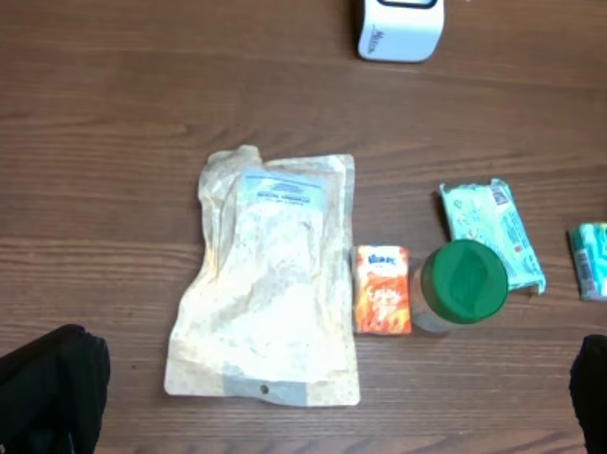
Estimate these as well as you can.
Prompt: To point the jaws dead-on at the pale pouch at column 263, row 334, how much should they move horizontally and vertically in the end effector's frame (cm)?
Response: It's 5.8 centimeters left and 21.9 centimeters down.

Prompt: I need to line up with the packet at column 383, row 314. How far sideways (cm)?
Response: Something like 4.1 centimeters right.

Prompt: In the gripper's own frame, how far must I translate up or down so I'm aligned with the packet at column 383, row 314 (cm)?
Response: It's 22.1 centimeters down in the gripper's frame.

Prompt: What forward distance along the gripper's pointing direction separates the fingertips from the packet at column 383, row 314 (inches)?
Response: 10.4 inches along the approach axis.

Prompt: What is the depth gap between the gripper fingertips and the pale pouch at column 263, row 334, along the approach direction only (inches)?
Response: Still 9.4 inches.

